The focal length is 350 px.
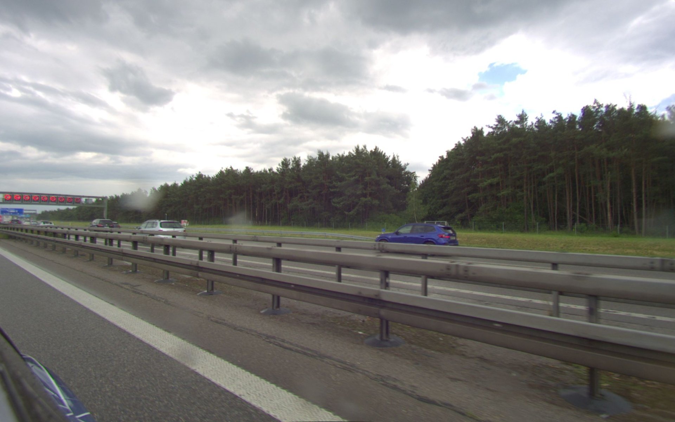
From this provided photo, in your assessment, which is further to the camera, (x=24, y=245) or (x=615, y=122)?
(x=615, y=122)

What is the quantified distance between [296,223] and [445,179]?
31.0 meters

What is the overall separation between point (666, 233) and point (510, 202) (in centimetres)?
1902

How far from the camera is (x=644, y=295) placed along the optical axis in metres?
2.53

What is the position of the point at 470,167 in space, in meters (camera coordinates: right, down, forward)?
(20.53, -6.08, 52.22)

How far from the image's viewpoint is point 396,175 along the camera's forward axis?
6294cm

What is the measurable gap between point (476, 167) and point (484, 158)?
4623 millimetres

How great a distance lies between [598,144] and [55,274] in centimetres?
4703

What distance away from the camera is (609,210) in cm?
4178

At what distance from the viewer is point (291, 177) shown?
224 ft

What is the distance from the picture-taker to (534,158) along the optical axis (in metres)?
40.6

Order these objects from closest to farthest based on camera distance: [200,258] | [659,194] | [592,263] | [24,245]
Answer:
1. [592,263]
2. [200,258]
3. [24,245]
4. [659,194]

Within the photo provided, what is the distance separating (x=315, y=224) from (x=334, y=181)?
11.2 meters

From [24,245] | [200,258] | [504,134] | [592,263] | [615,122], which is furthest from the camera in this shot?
[504,134]

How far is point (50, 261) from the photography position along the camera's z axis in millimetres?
12525

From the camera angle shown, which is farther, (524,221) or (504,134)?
(504,134)

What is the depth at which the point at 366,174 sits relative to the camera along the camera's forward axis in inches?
2400

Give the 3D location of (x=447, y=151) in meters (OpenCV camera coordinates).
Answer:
(20.54, -10.08, 62.78)

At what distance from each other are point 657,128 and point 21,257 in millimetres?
49712

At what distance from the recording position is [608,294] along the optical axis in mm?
2672

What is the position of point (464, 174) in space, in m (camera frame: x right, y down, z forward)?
(21.35, -5.44, 56.50)

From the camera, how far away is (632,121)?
3478 centimetres

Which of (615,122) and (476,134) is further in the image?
(476,134)
